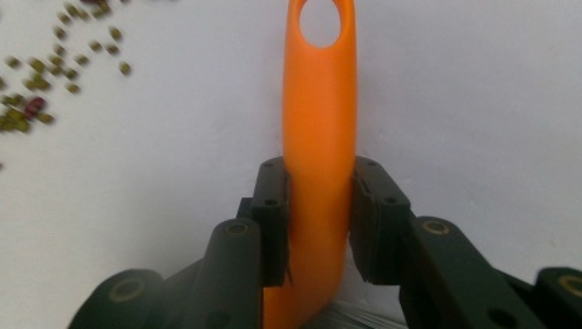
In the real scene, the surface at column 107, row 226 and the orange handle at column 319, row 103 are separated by 10.4 centimeters, point to point.
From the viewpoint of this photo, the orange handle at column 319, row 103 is 8.5 centimeters away.
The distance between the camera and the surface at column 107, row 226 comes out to 12.5 centimeters.
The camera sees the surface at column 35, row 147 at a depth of 13.4 centimeters.
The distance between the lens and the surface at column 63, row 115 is 13.7 centimeters.
